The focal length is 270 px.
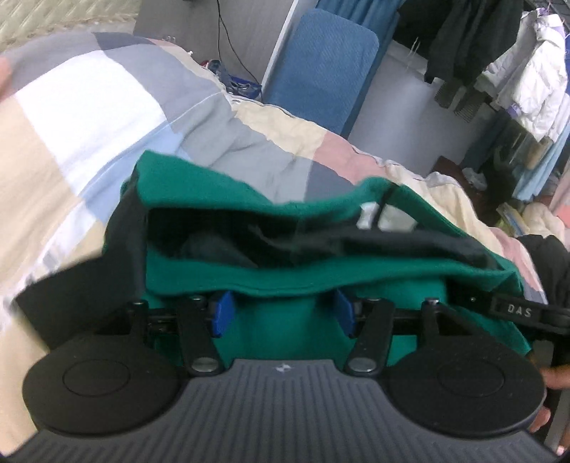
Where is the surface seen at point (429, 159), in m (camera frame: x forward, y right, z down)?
(2.088, 1.277, -0.594)

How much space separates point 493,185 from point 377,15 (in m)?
1.493

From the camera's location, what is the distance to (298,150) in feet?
1.543

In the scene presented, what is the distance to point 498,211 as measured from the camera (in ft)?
4.660

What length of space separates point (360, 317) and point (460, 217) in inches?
20.86

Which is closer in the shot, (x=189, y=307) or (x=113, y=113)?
(x=189, y=307)

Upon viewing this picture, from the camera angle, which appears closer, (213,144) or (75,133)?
(75,133)

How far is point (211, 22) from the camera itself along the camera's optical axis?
891 millimetres

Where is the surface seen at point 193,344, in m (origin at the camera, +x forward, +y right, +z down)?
(0.068, -0.027, 0.034)

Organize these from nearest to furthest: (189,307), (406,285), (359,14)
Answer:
(189,307)
(406,285)
(359,14)

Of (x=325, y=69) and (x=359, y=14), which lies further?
(x=359, y=14)

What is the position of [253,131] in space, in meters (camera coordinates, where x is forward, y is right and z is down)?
(0.447, -0.057, -0.166)

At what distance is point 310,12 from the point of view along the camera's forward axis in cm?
85.9

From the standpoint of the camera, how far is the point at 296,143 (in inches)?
19.19

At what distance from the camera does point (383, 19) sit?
136.3 centimetres

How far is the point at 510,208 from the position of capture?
1340 millimetres

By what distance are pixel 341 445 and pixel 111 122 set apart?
36.2 cm

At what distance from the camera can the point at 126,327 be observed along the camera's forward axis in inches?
3.16

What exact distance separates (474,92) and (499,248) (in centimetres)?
135.7

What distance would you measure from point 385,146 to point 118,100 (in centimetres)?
219.4

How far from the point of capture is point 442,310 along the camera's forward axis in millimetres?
85

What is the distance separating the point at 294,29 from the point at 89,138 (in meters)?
1.066

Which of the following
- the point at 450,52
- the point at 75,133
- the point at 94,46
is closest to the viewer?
the point at 75,133
